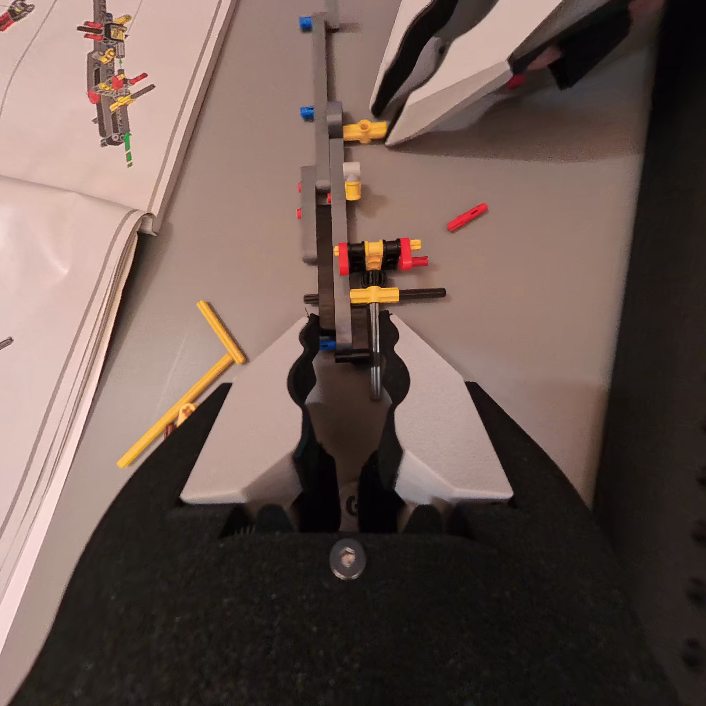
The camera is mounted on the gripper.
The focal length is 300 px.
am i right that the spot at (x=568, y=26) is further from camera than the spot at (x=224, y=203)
Nope
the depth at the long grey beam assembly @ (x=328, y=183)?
6.2 inches
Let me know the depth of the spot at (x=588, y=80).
6.9 inches
